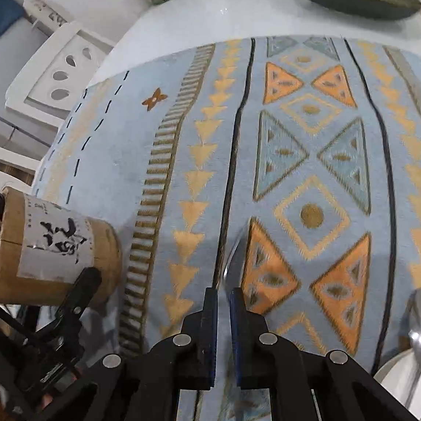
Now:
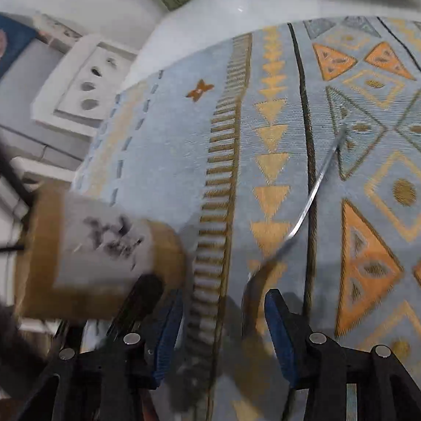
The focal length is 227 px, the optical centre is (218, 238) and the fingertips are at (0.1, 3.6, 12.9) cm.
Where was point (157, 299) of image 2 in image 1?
[95, 289]
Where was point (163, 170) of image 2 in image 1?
[111, 174]
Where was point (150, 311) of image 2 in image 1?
[89, 299]
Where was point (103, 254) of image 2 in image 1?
[54, 251]
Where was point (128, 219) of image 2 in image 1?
[74, 222]
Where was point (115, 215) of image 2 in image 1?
[65, 218]
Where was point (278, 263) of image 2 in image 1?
[192, 267]
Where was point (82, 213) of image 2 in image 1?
[40, 214]
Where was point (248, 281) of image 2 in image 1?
[167, 280]
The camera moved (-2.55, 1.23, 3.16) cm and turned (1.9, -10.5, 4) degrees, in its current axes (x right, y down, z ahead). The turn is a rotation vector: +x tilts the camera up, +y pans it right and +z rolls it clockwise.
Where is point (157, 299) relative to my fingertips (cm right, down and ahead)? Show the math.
In image 1: (95, 289)
Lens distortion: too large to triangulate
Depth by eye ≈ 13.6 cm
Right of the camera ≈ -3.9 cm
Down from the camera ≈ 3.9 cm
From the fingertips = (right, down, depth) − fingertips = (-3.9, 3.9, 13.6) − (0.1, 3.6, 12.9) = (-4.0, 0.3, 0.7) cm
Would closing now pinch that exact spot? maybe
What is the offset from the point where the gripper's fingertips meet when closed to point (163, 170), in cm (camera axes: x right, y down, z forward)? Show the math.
In image 1: (111, 174)
Lens distortion: too large to triangulate
Depth by eye ≈ 21.7 cm
Right of the camera ≈ -5.6 cm
Down from the camera ≈ -6.8 cm
From the fingertips = (right, down, depth) − fingertips = (-5.6, -6.8, 21.7) − (0.1, 3.6, 12.9) = (-5.7, -10.4, 8.8) cm
Would closing now pinch that exact spot? no
